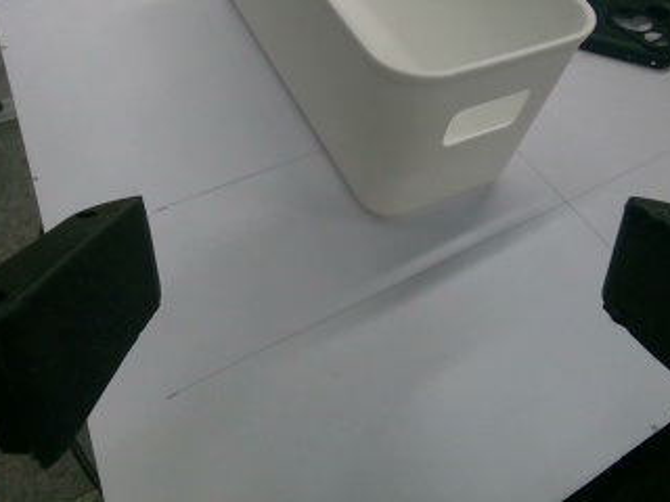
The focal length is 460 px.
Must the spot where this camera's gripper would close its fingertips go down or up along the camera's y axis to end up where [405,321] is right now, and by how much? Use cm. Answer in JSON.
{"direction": "down", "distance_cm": 3.6}

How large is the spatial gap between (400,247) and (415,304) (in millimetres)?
31

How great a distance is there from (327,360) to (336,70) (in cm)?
12.3

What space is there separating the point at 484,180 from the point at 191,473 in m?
0.192

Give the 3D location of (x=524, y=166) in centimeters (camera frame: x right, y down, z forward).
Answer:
(10.9, -4.9, 25.6)

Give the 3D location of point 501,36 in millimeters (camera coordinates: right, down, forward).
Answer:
(82, -106, 221)

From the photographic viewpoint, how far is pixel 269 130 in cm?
26.4

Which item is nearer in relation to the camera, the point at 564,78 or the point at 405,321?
the point at 405,321

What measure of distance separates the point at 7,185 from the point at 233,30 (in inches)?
40.14

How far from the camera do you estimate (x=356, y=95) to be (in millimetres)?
181

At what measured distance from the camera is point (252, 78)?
28.9 cm

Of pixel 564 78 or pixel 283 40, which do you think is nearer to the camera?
pixel 283 40

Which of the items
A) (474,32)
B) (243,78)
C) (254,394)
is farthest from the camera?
(243,78)

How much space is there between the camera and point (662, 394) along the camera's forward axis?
0.189 meters

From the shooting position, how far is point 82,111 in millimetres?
268

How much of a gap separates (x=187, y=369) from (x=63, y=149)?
149mm

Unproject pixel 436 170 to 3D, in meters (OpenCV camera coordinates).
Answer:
(0.046, -0.037, 0.205)

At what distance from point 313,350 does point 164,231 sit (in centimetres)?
9.6

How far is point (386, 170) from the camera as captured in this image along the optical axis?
0.650ft

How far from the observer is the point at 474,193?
0.244 metres

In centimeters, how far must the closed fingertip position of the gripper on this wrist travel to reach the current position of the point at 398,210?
12.1

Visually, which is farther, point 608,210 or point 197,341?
point 608,210

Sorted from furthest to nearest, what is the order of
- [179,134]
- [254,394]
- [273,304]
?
[179,134] > [273,304] > [254,394]

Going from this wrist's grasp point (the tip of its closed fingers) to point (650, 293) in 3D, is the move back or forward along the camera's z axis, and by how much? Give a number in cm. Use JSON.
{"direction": "back", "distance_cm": 3.3}

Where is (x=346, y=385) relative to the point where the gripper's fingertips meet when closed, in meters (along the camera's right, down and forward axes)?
(-0.004, 0.060, 0.081)

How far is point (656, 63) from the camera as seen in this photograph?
305 millimetres

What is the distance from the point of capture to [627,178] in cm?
25.3
